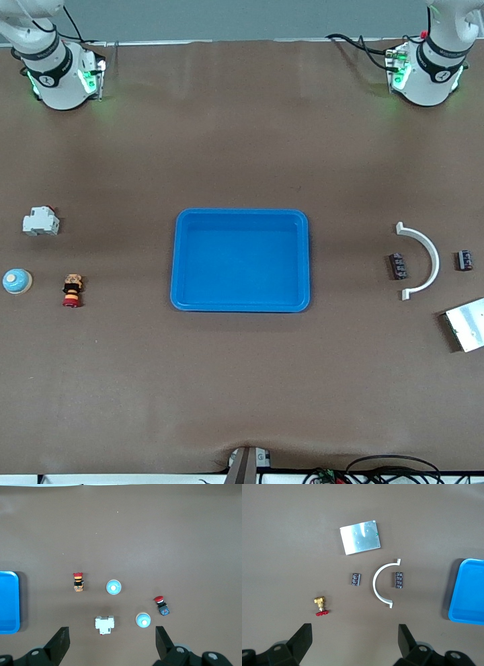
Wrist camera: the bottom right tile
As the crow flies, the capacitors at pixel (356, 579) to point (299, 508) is 33.6 cm.
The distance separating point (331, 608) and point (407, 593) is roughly 32.2 cm.
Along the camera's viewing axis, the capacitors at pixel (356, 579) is 56.6 cm out.
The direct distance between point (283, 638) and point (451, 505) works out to 87.8 cm.
